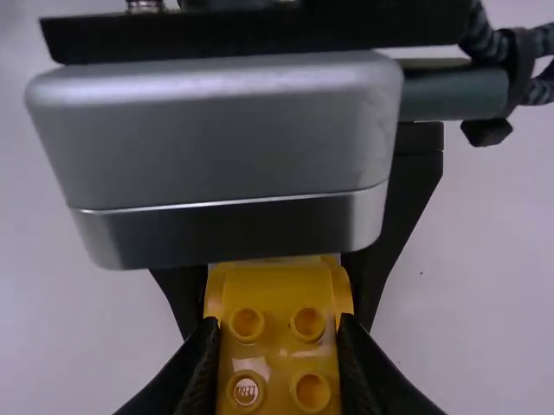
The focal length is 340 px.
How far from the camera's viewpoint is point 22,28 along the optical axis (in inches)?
10.20

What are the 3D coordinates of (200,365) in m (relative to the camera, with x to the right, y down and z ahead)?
(-0.015, 0.030, 0.067)

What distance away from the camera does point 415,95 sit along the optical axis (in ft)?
0.222

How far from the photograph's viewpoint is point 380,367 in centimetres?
6.4

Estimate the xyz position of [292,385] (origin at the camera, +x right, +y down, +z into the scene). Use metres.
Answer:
(0.003, 0.042, 0.081)

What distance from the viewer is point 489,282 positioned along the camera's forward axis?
0.157 meters

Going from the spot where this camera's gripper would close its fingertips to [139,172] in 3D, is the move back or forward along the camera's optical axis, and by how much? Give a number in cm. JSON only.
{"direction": "back", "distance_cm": 4.5}

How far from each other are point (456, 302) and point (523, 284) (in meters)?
0.035

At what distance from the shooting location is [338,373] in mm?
83

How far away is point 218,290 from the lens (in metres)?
0.101

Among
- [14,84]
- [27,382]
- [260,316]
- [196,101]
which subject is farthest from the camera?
[14,84]

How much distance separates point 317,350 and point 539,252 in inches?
5.57

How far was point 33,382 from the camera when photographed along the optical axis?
13.5 cm

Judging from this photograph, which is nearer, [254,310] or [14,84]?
[254,310]

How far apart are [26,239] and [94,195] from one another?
0.153 m

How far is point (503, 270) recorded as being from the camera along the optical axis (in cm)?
16.0

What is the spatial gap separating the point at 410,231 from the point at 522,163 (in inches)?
5.25

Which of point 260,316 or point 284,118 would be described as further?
point 260,316

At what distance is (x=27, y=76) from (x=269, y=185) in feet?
0.863

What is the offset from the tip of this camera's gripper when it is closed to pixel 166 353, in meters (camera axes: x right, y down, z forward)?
(-0.047, 0.024, 0.046)

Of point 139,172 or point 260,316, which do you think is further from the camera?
point 260,316

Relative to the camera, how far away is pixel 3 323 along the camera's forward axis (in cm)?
14.7

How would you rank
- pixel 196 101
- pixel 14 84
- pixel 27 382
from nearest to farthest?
pixel 196 101 → pixel 27 382 → pixel 14 84

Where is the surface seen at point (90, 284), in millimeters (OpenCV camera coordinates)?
(-87, 34, 156)

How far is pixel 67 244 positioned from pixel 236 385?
0.421 ft

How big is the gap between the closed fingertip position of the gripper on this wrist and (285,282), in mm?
15

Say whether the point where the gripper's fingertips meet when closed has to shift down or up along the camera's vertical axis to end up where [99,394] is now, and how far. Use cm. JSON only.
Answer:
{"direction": "down", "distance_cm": 3.8}
